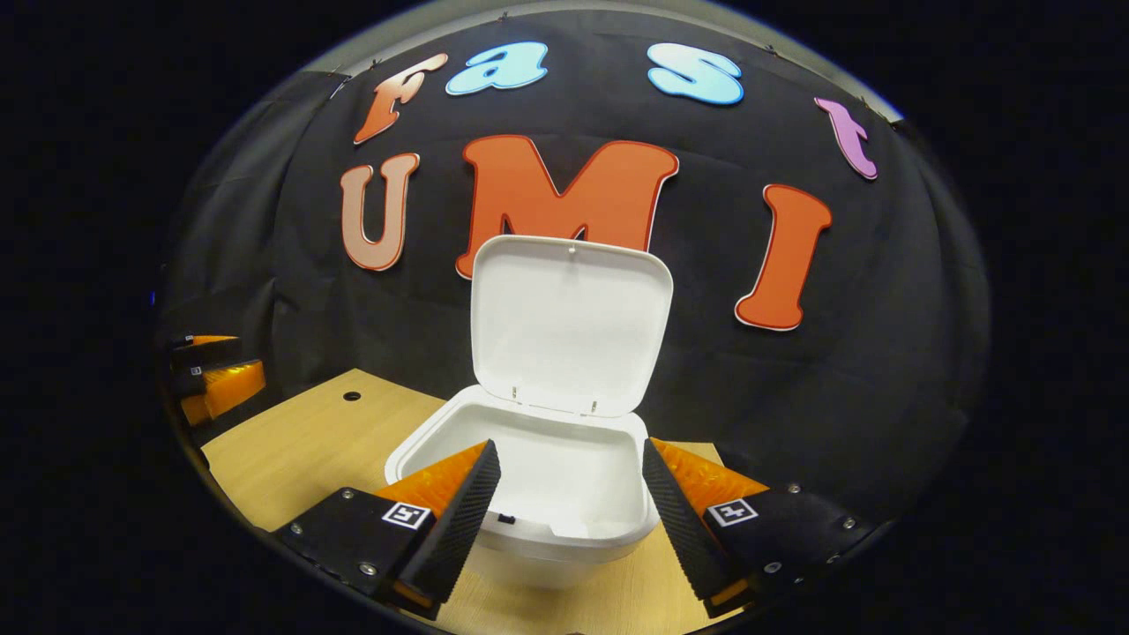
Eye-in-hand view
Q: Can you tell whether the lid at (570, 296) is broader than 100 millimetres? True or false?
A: True.
